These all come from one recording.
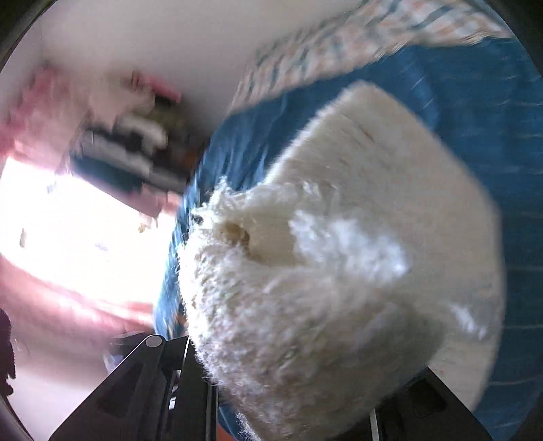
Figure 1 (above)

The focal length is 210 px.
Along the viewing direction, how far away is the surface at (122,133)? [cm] approximately 130.2 centimeters
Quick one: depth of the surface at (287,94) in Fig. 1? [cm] approximately 59.7 centimeters
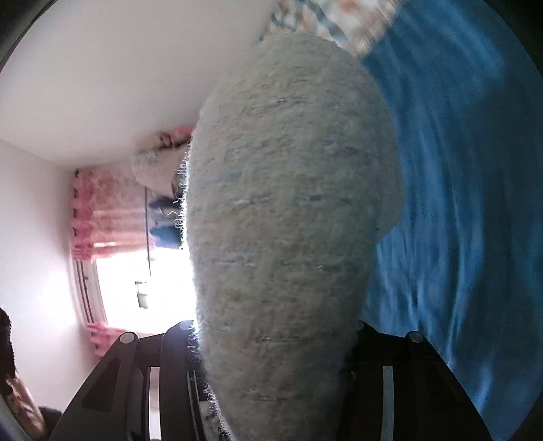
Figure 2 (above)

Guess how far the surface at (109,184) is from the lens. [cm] approximately 167.4 centimeters
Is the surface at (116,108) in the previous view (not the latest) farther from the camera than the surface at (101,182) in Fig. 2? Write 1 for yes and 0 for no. 0
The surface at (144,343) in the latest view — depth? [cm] approximately 6.5 centimeters
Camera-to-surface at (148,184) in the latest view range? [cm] approximately 161.6 centimeters
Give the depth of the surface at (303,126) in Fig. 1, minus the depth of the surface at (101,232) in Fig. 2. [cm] -115.2 centimeters
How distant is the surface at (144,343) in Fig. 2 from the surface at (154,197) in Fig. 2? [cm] approximately 195.5 centimeters
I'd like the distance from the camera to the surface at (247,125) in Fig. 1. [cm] approximately 70.1 centimeters
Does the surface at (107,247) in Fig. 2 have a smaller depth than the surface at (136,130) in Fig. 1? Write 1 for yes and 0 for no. 0
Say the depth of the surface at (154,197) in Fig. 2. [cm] approximately 169.4 centimeters
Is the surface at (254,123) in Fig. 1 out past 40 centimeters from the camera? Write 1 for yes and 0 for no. 1
